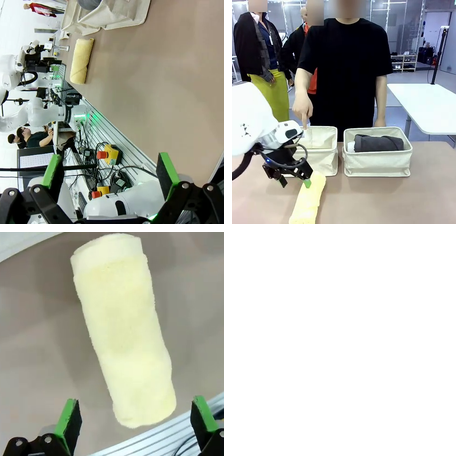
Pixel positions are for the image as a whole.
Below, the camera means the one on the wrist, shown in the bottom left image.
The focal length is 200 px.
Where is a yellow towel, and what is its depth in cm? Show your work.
Location: (122, 338)
Opposite edges: (91, 338), (158, 322)
Apparent span = sqrt((158 - 91)^2 + (338 - 322)^2) = 69 px
True span: about 7.1 cm
Distance from the camera = focal length * true span / apparent span = 200 * 7.1 / 69 = 20.6 cm
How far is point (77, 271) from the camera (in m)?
0.18
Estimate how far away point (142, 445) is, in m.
0.48
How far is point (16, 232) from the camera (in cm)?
18.5
